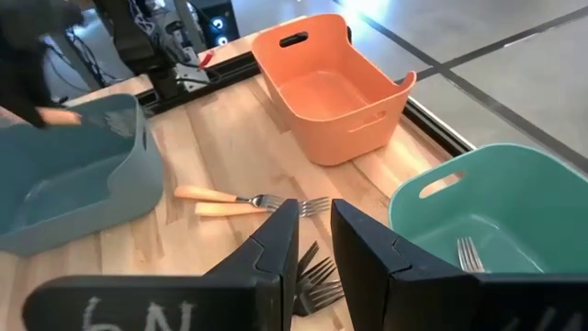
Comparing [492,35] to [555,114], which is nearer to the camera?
[555,114]

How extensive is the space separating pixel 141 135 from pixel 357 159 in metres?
0.327

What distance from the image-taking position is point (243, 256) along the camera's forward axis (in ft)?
0.213

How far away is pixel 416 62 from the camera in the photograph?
2.020 metres

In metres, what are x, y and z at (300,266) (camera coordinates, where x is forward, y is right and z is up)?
(0.379, 0.011, -0.130)

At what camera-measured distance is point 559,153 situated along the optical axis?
4.635ft

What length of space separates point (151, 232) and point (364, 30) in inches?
93.97

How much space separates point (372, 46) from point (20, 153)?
2.201 metres

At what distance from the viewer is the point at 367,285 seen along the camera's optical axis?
0.074 meters

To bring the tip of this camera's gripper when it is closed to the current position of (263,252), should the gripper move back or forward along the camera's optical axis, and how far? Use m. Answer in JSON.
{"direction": "back", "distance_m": 0.042}

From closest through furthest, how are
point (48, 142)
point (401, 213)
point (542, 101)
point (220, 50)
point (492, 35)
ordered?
point (401, 213)
point (48, 142)
point (220, 50)
point (542, 101)
point (492, 35)

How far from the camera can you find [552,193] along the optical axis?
0.995 feet

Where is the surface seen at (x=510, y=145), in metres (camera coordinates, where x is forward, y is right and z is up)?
(0.311, 0.229, 0.019)

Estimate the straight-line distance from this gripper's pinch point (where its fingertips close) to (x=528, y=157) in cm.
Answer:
31.0

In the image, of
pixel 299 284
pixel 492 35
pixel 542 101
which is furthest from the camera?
pixel 492 35

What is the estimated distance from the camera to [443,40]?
2134mm

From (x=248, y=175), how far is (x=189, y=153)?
132 millimetres

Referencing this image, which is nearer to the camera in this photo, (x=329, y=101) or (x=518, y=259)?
(x=518, y=259)

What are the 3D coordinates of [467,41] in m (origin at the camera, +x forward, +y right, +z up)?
(2.093, 1.235, 0.857)

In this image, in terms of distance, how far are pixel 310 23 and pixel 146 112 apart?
0.379 meters

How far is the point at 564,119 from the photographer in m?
1.535

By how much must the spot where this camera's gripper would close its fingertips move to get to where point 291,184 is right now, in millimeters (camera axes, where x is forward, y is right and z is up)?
(359, -11, -14)

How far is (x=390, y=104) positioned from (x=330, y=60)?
0.856 feet

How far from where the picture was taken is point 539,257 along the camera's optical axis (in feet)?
1.100

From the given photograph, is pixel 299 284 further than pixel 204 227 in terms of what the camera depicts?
No

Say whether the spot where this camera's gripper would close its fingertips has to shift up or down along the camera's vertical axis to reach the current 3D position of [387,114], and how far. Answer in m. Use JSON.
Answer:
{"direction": "up", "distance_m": 0.086}

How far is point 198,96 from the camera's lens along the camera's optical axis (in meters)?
0.650
